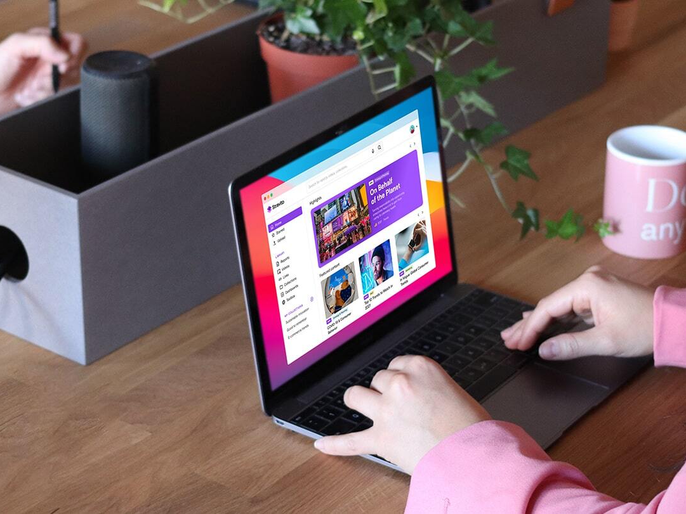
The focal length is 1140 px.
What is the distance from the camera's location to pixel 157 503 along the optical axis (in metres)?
0.85

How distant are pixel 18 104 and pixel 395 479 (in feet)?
2.84

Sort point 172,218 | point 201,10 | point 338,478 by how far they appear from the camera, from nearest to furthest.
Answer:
point 338,478, point 172,218, point 201,10

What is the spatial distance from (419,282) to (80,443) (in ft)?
1.13

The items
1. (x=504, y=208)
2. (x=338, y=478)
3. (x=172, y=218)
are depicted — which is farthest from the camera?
(x=504, y=208)

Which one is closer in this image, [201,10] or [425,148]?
[425,148]

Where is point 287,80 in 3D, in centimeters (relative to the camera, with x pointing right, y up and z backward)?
(-6, 20, -131)

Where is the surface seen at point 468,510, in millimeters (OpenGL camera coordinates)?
(85, -172, -774)

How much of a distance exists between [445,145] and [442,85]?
0.20 m

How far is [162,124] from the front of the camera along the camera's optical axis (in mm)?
1306

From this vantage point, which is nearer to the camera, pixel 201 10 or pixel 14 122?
pixel 14 122

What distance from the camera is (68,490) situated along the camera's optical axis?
0.86 meters

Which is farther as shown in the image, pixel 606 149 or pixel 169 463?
pixel 606 149

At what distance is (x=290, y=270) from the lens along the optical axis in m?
0.92

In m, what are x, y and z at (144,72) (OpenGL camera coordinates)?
(-0.19, 0.18, -1.10)

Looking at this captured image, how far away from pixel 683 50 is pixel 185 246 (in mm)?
934

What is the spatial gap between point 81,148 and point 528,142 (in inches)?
22.5

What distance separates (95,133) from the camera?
3.64 feet

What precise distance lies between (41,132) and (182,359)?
0.95 ft

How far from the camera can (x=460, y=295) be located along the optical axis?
111 cm

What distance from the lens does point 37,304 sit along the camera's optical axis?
103cm

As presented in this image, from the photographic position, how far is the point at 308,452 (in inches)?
35.7

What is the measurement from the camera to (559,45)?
58.4 inches
